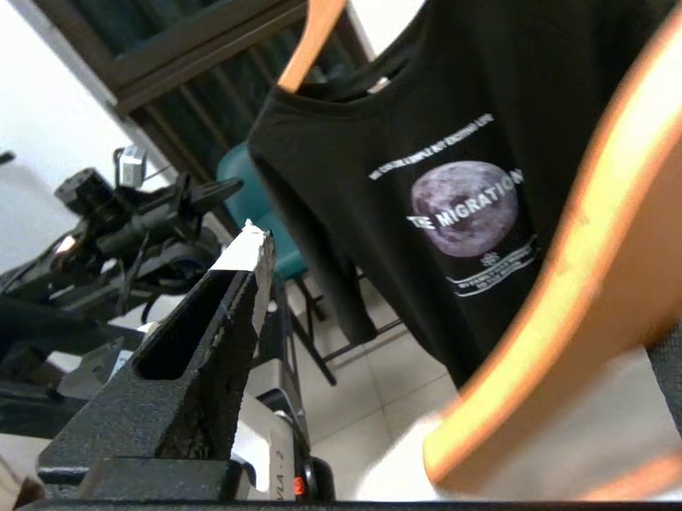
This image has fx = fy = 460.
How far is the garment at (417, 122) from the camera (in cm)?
51.6
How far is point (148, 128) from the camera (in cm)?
141.8
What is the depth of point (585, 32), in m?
0.446
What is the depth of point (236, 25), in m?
1.434
